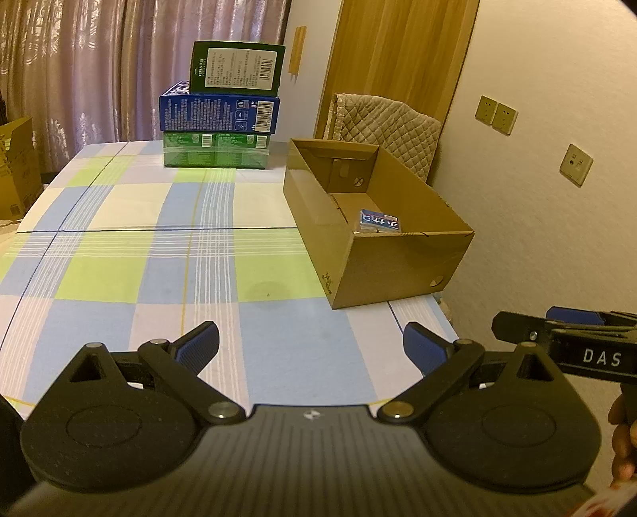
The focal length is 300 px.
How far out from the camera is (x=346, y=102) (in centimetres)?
79.7

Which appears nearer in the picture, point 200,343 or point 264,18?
point 200,343

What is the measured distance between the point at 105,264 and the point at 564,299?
1.023 metres

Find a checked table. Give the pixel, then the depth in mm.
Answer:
(167, 247), 451 mm

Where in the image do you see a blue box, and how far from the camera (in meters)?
(219, 113), 0.597 meters

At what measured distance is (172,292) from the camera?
38.4 cm

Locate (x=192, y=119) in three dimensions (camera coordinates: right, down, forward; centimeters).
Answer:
(-27.1, -30.4, 59.1)

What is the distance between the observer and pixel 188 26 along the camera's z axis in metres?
1.101

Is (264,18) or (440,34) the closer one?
(440,34)

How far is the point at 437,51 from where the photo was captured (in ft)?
2.557

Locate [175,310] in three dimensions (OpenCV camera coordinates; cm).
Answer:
(-18.1, 7.7, 36.2)

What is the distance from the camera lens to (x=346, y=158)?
2.054ft

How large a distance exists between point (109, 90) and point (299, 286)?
5.321 ft

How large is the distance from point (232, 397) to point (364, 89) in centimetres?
90.4

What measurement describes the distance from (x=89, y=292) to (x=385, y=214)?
0.586m

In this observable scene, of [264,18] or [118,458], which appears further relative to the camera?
[264,18]

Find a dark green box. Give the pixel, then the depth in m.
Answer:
(237,68), 0.539 m

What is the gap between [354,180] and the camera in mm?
673

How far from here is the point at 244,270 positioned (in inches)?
17.57

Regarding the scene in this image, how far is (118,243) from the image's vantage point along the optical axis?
1.418ft
